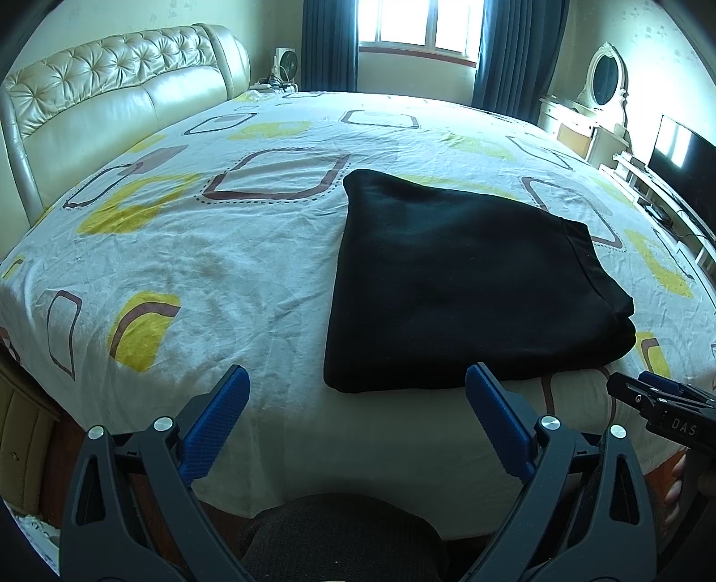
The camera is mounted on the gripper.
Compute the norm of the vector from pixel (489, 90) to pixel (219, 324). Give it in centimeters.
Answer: 337.8cm
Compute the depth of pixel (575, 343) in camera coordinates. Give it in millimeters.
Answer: 155mm
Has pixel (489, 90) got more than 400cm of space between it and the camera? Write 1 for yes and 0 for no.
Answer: 0
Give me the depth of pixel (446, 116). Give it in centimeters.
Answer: 90.9cm
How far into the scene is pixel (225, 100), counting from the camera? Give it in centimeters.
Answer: 116.0cm
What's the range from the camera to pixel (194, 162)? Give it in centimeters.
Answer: 49.3cm
